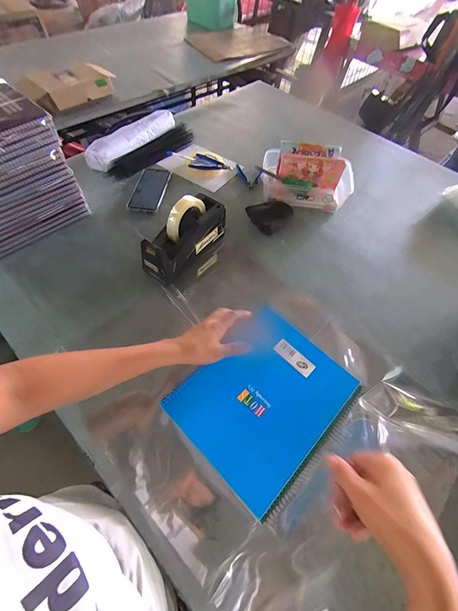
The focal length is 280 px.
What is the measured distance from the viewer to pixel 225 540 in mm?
401

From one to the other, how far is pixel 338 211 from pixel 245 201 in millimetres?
252

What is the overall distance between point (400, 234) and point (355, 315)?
31.7 cm

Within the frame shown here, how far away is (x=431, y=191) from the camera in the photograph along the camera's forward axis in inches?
35.03

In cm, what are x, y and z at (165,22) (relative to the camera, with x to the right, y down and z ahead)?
(-45.2, -202.5, 203.4)

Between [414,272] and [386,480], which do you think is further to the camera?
[414,272]

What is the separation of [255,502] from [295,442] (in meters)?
0.092

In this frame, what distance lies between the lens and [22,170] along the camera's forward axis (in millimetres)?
573

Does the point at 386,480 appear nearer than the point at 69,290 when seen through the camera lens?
Yes

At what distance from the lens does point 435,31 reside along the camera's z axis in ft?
4.937

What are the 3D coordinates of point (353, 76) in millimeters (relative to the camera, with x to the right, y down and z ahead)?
(922, -1692, 2101)

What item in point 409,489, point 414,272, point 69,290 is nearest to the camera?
point 409,489

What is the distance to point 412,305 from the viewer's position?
0.619m

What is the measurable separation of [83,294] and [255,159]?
76.4 cm

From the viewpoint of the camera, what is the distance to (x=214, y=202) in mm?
624

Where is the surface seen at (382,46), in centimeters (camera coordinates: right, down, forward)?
(87.0, -146.6, 160.9)

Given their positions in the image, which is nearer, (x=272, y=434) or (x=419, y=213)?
(x=272, y=434)

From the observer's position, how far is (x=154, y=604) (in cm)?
33.3

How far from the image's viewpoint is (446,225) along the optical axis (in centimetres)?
77.2

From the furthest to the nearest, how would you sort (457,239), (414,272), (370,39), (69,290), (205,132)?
(370,39)
(205,132)
(457,239)
(414,272)
(69,290)

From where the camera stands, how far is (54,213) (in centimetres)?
68.2

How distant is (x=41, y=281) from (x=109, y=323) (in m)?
0.169

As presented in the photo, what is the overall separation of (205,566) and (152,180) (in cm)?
83.5
